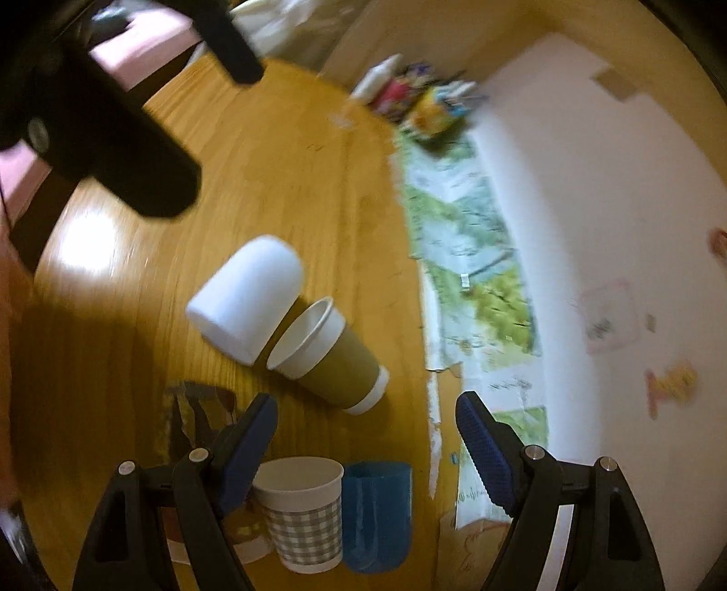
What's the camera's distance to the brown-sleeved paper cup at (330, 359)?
Approximately 19.7 cm.
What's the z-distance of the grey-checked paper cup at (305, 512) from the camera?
Somewhere near 14.5 cm.
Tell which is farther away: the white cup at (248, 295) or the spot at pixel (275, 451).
Probably the spot at pixel (275, 451).
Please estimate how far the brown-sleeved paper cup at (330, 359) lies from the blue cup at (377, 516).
It comes to 12.8 cm.
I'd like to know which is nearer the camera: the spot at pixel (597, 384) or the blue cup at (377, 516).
That would be the blue cup at (377, 516).
